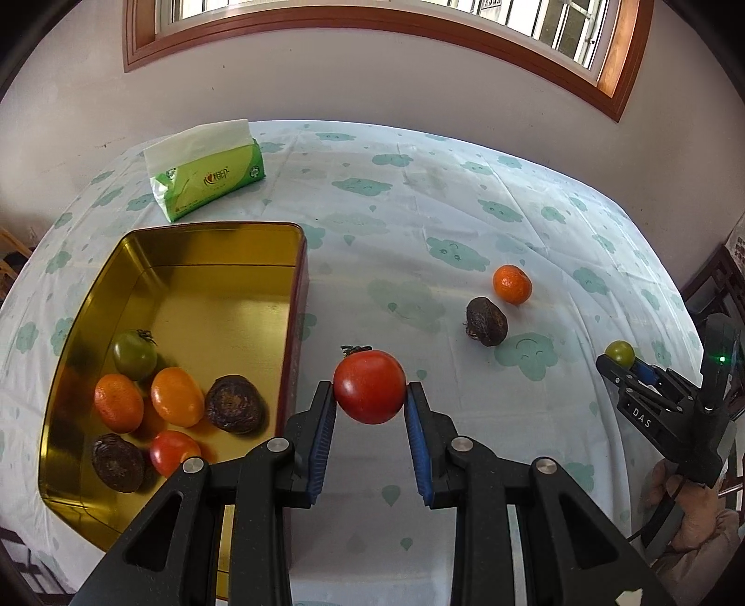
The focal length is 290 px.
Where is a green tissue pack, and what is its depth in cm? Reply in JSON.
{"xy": [198, 165], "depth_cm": 24.1}
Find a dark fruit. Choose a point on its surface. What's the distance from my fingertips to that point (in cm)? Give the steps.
Where the fingertips would meet: at (370, 391), depth: about 13.1 cm
Dark fruit: at (484, 318), depth: about 19.6 cm
Ahead = object depth - fingertip depth = 19.6 - 13.1 = 6.5 cm
Right of the fingertips: about 8.3 cm
Down from the fingertips: about -3.4 cm
Total distance = sqrt(ahead^2 + right^2 + down^2) = sqrt(6.5^2 + 8.3^2 + (-3.4)^2) = 11.1 cm
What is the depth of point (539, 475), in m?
0.057
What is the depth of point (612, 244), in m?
0.372
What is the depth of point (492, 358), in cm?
21.1
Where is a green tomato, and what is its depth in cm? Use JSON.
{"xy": [133, 348], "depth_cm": 14.5}
